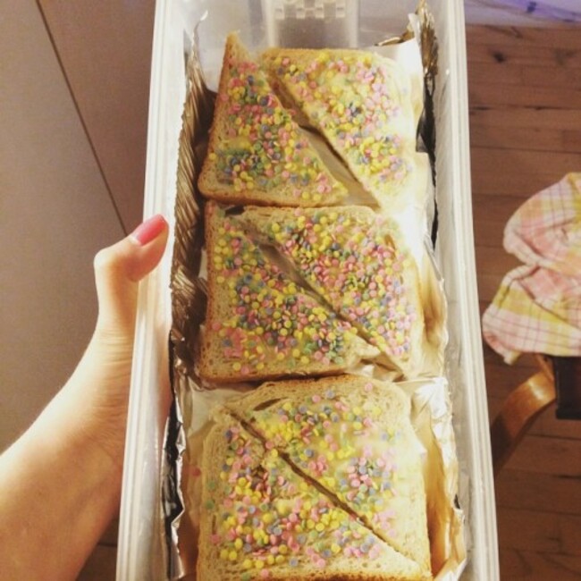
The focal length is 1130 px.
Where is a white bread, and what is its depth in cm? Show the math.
Position in the image: (279, 521)
Endpoints: (202, 478), (418, 578)
Size in pixels = sqrt((418 - 202)^2 + (578 - 478)^2) = 238 px
Actual size: about 12.0 cm
Distance from the camera = focal length * actual size / size in pixels = 1130 * 12.0 / 238 = 57.0 cm
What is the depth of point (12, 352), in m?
0.67
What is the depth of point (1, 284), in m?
0.64
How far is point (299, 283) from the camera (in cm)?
64.1
